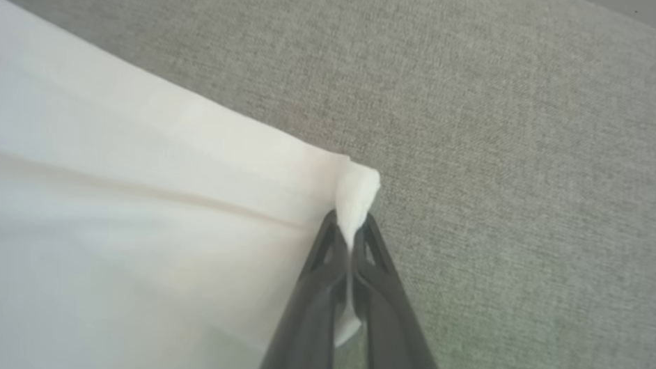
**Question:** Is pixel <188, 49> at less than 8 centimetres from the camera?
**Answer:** no

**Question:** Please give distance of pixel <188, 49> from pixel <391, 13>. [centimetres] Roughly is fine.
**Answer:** It comes to 7 centimetres.

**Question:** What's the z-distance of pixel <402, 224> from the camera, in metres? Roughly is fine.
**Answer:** Estimated at 0.10 metres.

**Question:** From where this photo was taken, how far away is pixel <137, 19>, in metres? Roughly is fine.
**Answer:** It's roughly 0.10 metres from the lens.

